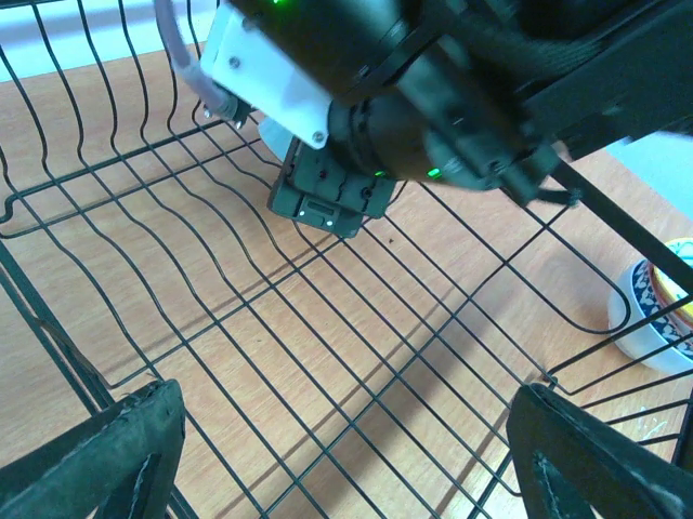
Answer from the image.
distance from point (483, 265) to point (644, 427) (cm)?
20.3 cm.

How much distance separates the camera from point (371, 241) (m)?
0.411 m.

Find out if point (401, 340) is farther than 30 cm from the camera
Yes.

